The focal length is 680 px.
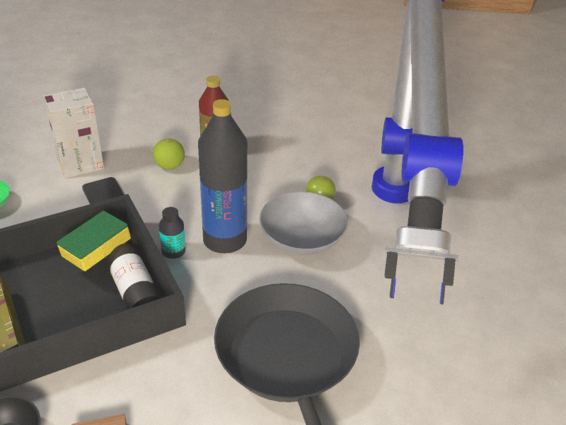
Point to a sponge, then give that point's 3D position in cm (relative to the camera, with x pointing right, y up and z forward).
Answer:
(93,240), at (-33.9, -5.0, 121.9)

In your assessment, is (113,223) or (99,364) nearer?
(99,364)

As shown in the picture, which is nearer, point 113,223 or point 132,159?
point 113,223

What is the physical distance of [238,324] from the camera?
1.18 m

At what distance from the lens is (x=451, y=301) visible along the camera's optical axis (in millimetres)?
1256

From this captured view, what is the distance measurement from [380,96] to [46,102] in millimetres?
852

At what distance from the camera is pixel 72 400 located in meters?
1.07

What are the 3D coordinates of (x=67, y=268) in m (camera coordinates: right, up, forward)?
(-0.405, -0.104, 1.280)

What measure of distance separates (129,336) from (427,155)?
568 mm

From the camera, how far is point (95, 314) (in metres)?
1.20

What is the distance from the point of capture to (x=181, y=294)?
1144mm

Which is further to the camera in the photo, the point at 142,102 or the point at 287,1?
the point at 287,1

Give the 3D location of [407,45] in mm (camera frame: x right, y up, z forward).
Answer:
(243, 326, 1331)

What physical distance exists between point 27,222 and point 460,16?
5.110ft

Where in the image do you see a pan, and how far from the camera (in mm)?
(287,343), 1162 mm

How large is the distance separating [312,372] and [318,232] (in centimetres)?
34.5

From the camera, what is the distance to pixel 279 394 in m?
1.08

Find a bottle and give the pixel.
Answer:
(223, 181)

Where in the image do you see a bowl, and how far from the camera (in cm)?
[303,222], 140.0 cm

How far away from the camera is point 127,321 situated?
1.11 m

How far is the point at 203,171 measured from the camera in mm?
1220
